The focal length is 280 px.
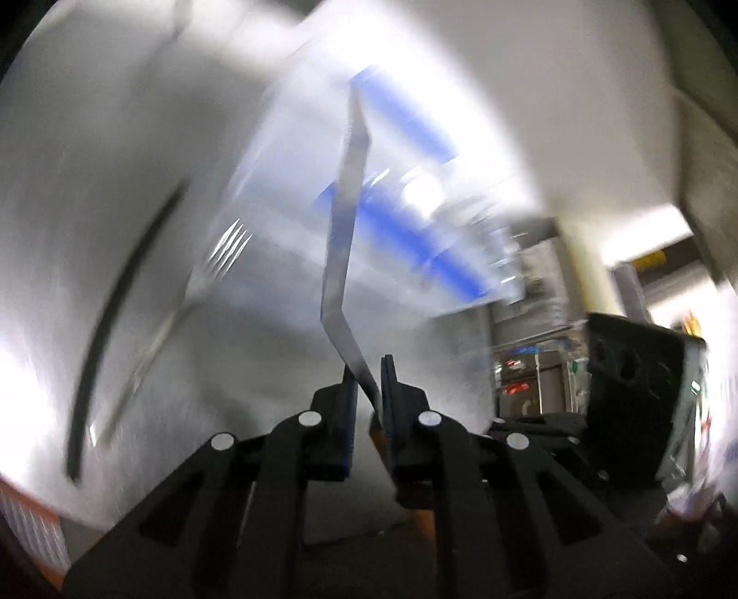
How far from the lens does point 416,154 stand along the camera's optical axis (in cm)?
44.9

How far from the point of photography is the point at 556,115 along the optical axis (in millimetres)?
315

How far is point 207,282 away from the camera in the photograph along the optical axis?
0.745 feet

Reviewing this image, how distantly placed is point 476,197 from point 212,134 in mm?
478

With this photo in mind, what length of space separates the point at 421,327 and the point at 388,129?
12.84 inches

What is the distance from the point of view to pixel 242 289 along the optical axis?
250 mm

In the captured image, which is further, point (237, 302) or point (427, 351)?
point (427, 351)

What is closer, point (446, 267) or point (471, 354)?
point (446, 267)

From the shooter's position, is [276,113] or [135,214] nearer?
[135,214]

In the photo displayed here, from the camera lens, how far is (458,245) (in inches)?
9.96

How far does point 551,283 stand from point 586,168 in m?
0.252

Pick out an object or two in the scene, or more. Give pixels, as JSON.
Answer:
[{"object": "fork", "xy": [226, 253]}, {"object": "blurred blue-trimmed plastic bin", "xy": [415, 239]}]

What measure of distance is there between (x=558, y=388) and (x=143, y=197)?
2.234 meters

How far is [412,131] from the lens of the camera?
406 millimetres

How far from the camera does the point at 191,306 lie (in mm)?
213

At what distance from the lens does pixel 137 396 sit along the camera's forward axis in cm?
15.7

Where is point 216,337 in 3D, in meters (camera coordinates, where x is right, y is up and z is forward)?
(-0.133, -0.032, 0.223)

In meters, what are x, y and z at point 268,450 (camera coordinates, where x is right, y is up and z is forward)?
(-0.029, -0.044, 0.071)
